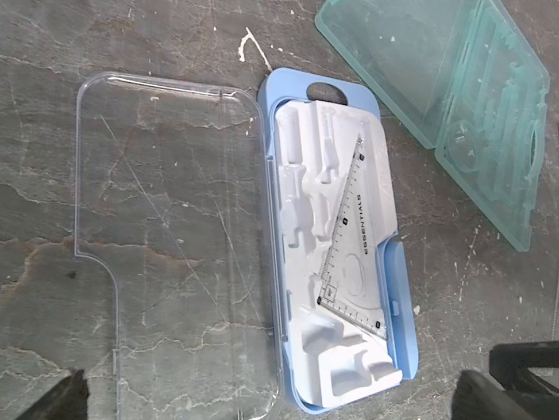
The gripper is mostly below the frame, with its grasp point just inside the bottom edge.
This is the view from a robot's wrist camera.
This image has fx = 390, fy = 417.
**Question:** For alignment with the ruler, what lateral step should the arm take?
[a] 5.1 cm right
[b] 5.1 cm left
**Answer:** a

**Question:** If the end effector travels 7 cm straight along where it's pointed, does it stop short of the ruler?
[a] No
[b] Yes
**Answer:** b

